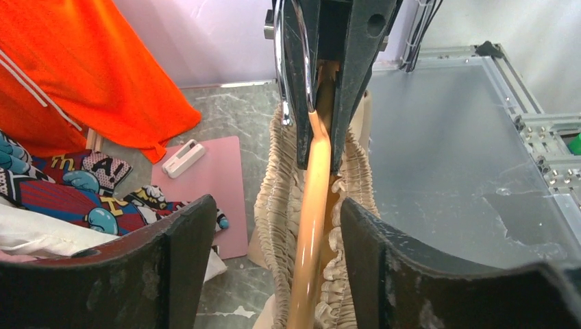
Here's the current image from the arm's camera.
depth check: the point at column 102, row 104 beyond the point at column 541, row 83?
Nope.

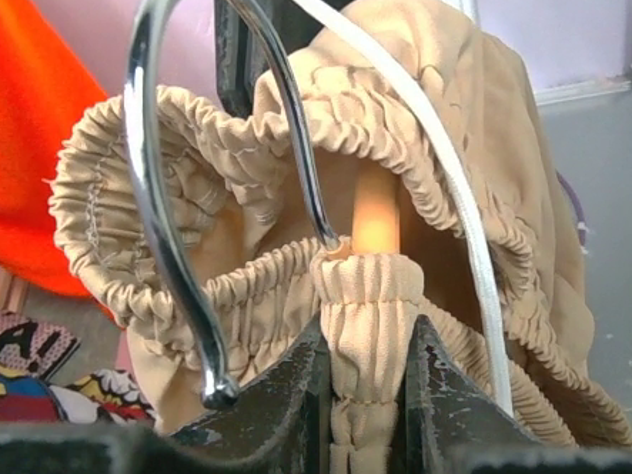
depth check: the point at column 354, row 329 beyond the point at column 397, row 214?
Nope.

